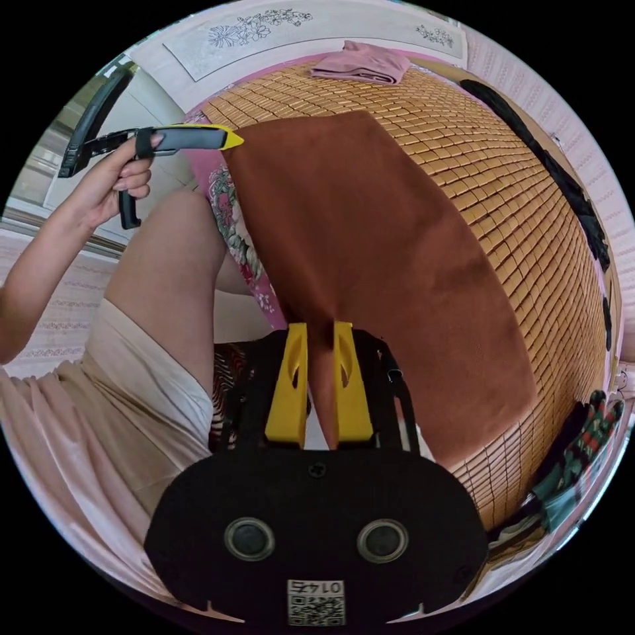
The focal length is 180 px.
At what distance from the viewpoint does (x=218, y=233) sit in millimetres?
240

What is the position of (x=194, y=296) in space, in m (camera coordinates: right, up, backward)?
(-0.154, 0.034, -0.198)

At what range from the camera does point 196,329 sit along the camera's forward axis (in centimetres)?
19.6

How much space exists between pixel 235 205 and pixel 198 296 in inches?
5.20

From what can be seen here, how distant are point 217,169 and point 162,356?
0.29 m

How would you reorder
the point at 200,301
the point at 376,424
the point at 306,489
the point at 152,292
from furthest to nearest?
the point at 200,301
the point at 152,292
the point at 376,424
the point at 306,489

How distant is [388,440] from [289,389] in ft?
0.14

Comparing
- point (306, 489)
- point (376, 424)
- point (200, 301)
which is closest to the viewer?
point (306, 489)

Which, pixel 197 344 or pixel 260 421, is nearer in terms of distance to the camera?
pixel 260 421

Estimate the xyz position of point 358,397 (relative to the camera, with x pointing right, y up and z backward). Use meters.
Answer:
(0.016, -0.030, -0.071)

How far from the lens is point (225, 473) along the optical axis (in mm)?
40

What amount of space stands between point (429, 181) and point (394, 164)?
46 mm

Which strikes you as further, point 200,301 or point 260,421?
point 200,301

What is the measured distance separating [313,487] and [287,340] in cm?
7.3

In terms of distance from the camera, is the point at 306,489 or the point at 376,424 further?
the point at 376,424

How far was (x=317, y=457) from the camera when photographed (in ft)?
0.15

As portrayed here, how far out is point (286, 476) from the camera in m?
0.04

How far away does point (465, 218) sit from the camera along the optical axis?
161 mm

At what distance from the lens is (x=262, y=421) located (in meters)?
0.06

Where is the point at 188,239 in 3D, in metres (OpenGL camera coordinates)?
(-0.174, 0.112, -0.197)

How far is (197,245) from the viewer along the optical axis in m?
0.21

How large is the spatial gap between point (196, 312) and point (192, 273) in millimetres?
51

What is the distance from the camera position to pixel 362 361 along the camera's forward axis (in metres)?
0.09
